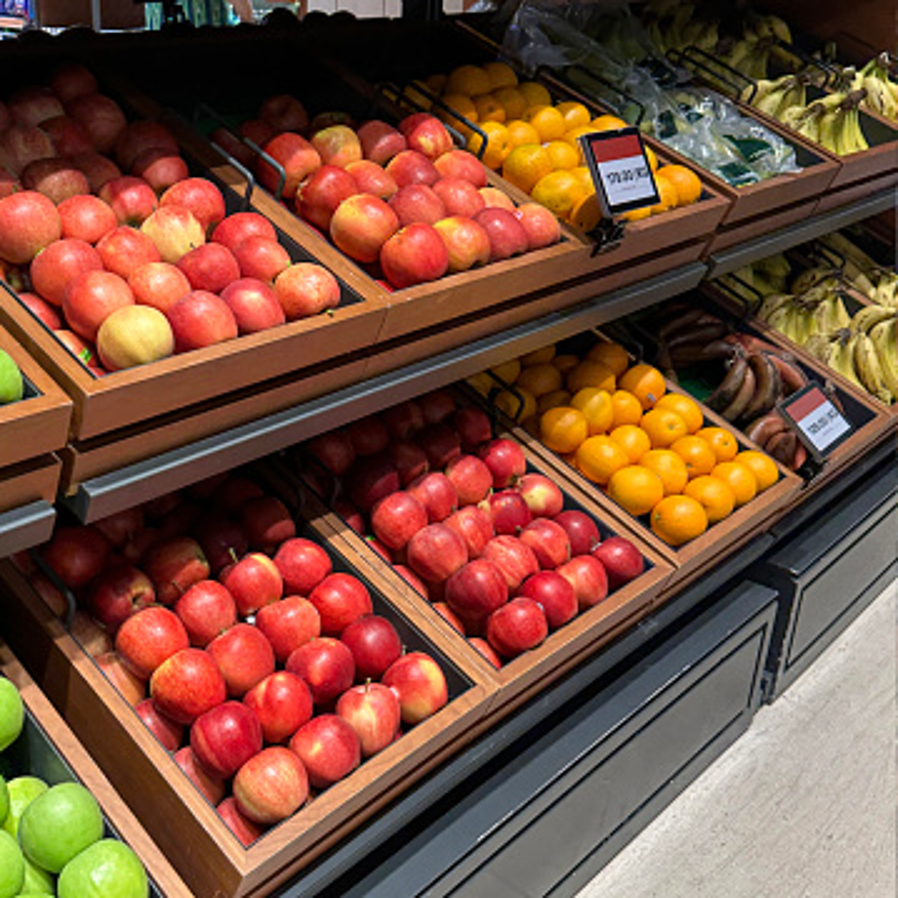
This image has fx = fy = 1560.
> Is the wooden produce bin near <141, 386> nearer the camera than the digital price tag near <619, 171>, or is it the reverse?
It's the wooden produce bin.
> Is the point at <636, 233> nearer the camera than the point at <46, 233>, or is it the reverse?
It's the point at <46, 233>.
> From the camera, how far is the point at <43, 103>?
Estimated at 1.69 meters.
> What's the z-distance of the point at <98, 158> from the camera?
Roughly 1.67 meters.
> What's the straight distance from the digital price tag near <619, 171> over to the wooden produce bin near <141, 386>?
Straight line: 0.72 meters.
